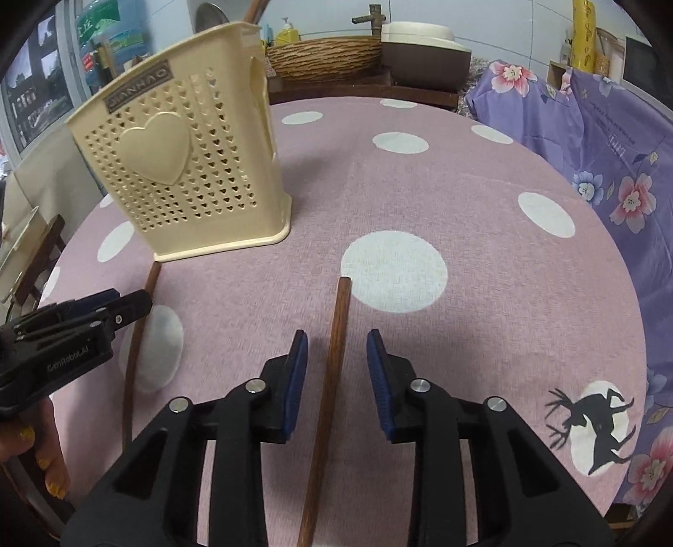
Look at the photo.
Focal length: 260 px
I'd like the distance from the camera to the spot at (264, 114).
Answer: Approximately 141 mm.
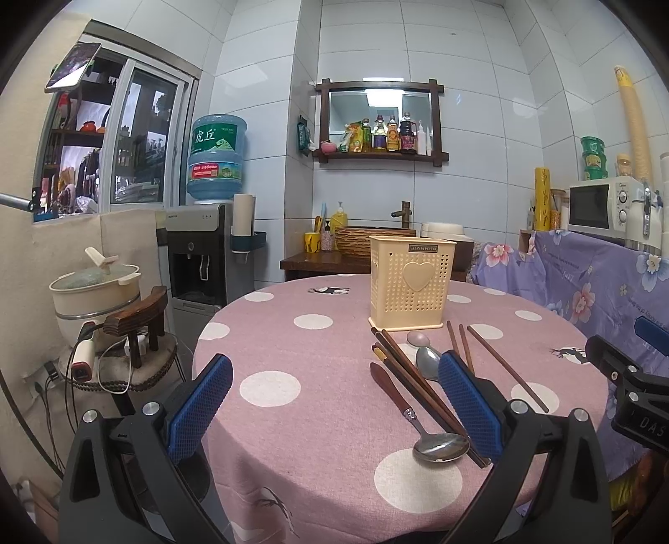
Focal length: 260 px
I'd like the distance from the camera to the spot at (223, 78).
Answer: Approximately 1007 mm.
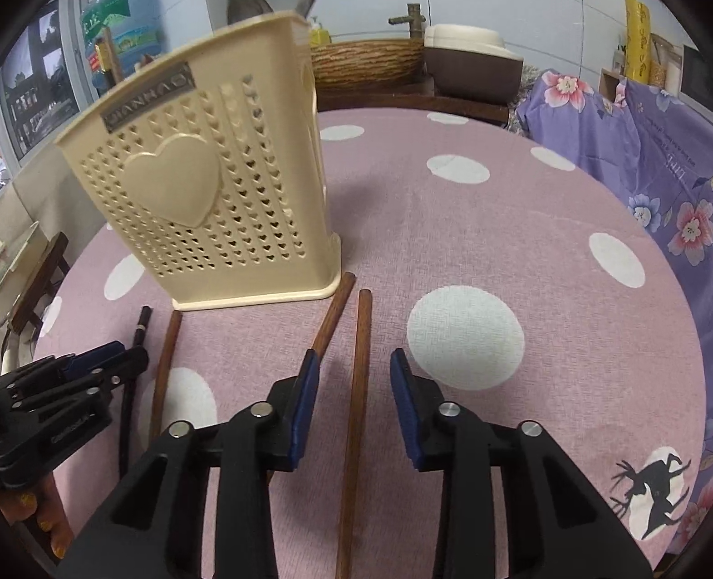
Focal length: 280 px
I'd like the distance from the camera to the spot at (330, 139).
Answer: Approximately 348 mm.
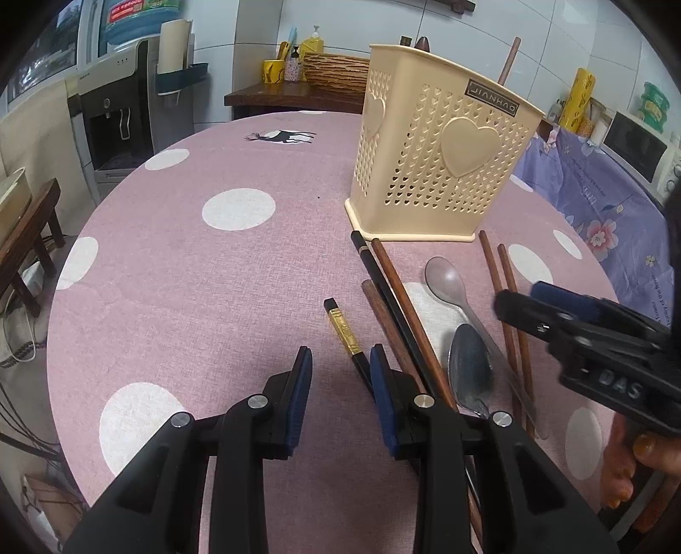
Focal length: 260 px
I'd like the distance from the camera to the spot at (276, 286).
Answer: Approximately 172 mm.
